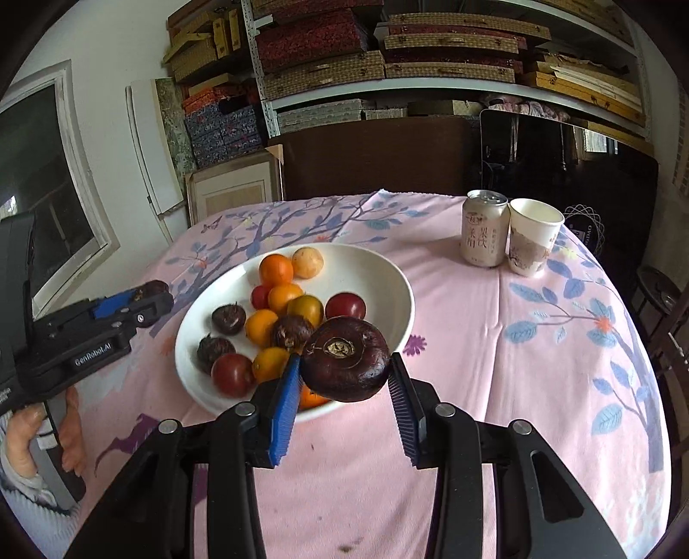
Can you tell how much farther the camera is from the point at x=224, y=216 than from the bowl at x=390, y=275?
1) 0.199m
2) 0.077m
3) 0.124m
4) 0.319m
4)
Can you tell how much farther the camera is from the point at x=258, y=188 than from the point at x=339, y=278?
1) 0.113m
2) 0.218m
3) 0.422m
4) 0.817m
4)
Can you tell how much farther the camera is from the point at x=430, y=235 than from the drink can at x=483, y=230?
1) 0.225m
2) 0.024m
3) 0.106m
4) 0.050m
3)
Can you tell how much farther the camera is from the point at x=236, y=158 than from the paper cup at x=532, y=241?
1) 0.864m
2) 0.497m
1)
